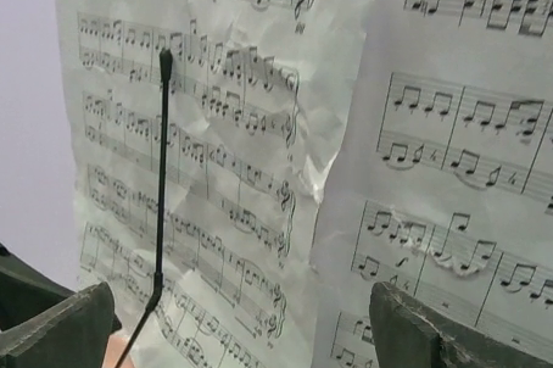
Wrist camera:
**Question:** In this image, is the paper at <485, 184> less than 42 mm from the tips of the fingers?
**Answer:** No

